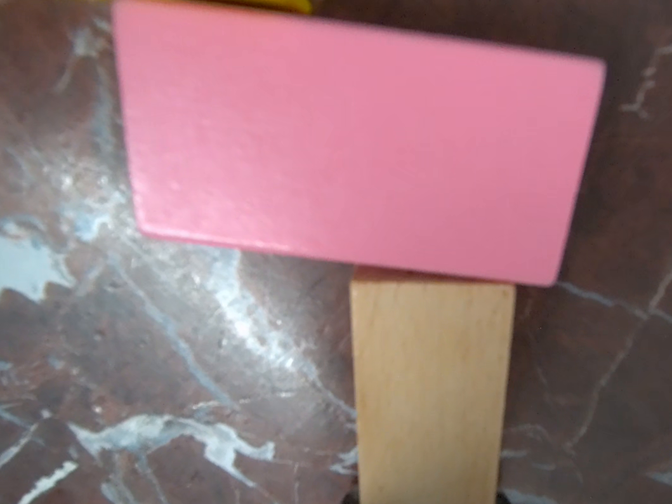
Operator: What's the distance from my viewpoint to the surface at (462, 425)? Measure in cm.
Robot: 6.8 centimetres
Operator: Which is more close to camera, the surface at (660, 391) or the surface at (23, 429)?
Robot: the surface at (660, 391)
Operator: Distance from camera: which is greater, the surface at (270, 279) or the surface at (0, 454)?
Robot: the surface at (0, 454)
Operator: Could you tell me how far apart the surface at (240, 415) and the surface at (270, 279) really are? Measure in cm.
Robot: 3.1 centimetres
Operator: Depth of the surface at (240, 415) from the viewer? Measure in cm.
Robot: 9.5 centimetres
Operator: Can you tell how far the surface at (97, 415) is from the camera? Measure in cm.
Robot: 10.1 centimetres
